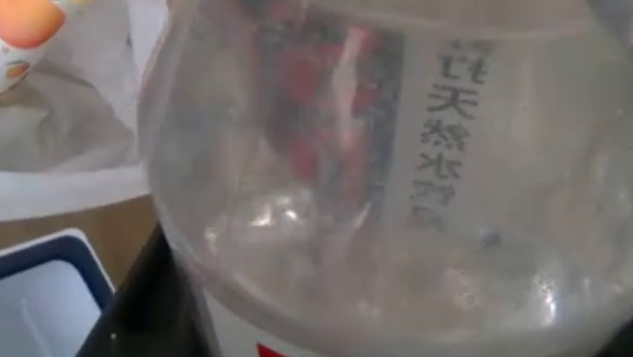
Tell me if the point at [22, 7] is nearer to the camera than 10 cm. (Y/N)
N.
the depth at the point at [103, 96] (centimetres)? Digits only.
46.5
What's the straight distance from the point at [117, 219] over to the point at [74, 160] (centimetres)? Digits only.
6.5
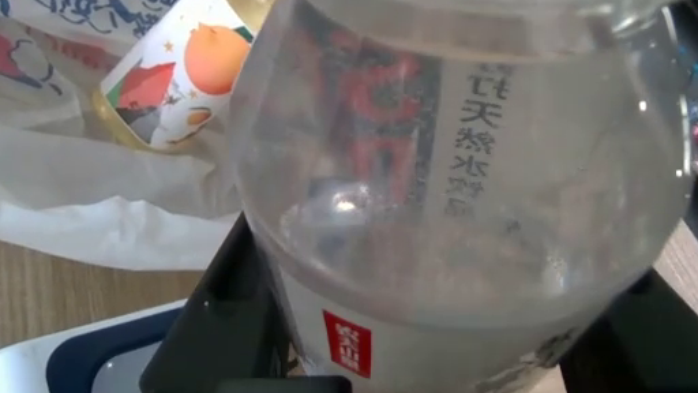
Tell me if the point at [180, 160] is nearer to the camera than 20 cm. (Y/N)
N.
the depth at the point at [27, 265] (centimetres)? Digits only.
22.1
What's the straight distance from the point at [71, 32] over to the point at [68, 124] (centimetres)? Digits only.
6.6
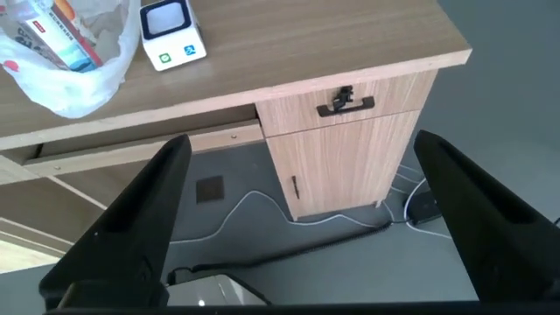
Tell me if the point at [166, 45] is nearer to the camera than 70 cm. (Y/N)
Y.
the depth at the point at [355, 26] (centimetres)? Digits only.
51.3
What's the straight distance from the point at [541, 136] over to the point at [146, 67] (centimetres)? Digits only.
142.0
